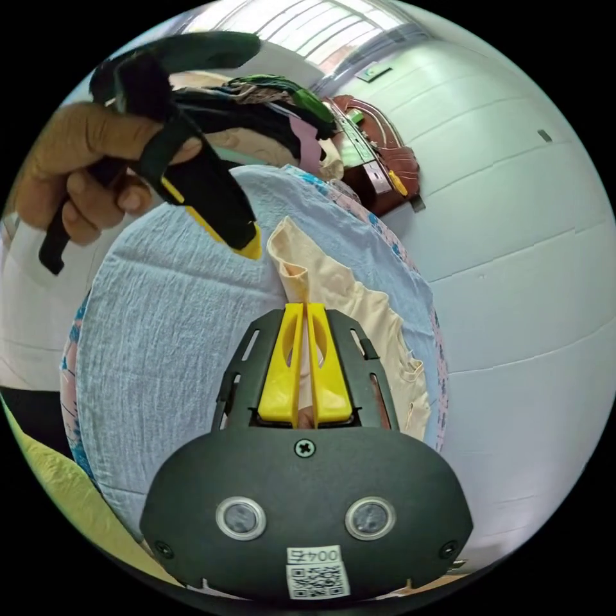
1. Camera distance of point (179, 240) in cm? Round it. Answer in JSON.
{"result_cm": 18}
2. Roughly how far is point (339, 303) from point (423, 346) in the actual scene in cm? Round it. Answer in JSON.
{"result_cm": 51}
3. Taking 200 centimetres as the threshold, is point (386, 171) beyond it from the camera? Answer in JSON.
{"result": false}
4. Which is the far one, point (187, 350) or point (423, 346)? Answer in JSON.
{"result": "point (423, 346)"}
5. Does the gap between the lens and point (197, 250) exceed 40 centimetres? Answer in JSON.
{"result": false}
